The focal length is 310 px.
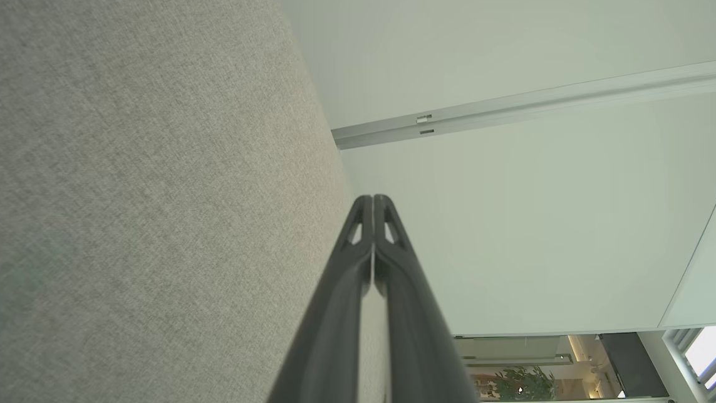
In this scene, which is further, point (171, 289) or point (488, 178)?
point (488, 178)

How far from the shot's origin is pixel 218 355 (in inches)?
7.53

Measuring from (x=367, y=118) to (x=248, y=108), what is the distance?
540mm

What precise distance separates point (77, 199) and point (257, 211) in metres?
0.118

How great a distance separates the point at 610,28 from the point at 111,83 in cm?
76.5

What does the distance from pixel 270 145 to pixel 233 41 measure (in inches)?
3.37

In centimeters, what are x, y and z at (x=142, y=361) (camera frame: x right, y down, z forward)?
(-10.5, 7.8, 14.9)

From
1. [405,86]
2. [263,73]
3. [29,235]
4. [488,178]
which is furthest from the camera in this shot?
[488,178]

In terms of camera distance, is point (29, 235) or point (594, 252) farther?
point (594, 252)

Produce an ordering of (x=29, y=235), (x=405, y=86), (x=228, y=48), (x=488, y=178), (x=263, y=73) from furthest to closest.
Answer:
1. (x=488, y=178)
2. (x=405, y=86)
3. (x=263, y=73)
4. (x=228, y=48)
5. (x=29, y=235)

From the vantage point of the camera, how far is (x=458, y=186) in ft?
2.758

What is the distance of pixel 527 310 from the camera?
3.692 ft

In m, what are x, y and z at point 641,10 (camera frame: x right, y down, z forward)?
(0.519, -0.349, 0.506)

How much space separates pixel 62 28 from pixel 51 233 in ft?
0.285

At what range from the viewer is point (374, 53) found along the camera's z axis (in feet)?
2.123

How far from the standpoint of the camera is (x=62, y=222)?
0.121 meters

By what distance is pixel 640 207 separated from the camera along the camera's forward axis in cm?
76.9

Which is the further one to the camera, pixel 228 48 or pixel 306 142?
pixel 306 142

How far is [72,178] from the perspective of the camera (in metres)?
0.125

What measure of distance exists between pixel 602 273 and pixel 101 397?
3.936ft

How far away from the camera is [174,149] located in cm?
17.2

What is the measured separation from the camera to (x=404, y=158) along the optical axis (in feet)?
2.671

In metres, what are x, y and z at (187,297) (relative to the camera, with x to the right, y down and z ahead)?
(-0.096, 0.054, 0.174)
